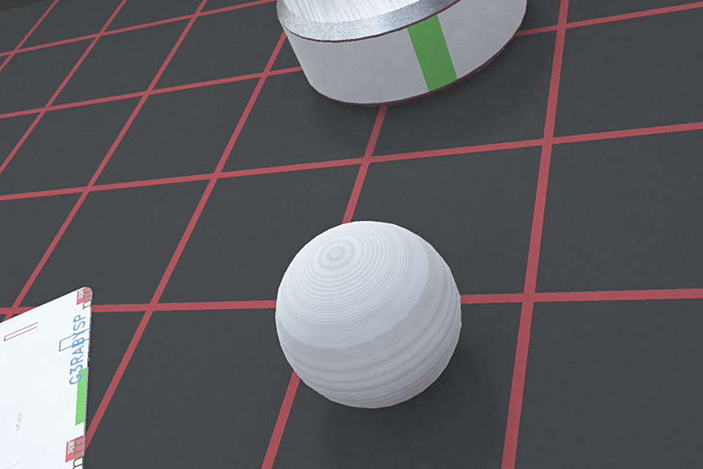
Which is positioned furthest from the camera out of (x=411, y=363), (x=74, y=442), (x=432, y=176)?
(x=432, y=176)

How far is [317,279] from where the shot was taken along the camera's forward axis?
0.171 m

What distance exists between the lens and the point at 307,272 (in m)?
0.174

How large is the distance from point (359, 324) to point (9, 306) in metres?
0.161

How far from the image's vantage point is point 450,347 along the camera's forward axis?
178mm

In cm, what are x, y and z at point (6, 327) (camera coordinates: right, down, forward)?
(-11.4, 3.1, 26.6)

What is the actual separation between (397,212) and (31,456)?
0.123 meters

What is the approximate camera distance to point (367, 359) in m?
0.167

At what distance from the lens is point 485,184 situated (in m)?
0.234

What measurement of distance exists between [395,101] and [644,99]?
0.079m

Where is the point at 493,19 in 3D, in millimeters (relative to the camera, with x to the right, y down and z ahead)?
(46, -70, 261)

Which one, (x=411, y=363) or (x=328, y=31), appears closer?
(x=411, y=363)

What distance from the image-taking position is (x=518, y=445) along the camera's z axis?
0.175 metres

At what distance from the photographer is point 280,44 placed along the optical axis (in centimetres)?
33.4

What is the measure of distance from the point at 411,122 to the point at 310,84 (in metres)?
0.055

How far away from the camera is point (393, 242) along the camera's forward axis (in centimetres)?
17.5

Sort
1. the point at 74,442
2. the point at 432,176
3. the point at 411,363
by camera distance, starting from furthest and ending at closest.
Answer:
the point at 432,176 → the point at 74,442 → the point at 411,363

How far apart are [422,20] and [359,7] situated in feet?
0.074

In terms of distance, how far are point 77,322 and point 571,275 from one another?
152 mm

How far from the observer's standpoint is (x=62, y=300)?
0.266m

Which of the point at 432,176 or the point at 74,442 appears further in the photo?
the point at 432,176

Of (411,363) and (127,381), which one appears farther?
(127,381)

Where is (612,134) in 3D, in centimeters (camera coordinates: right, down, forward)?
(7.5, -2.9, 23.0)
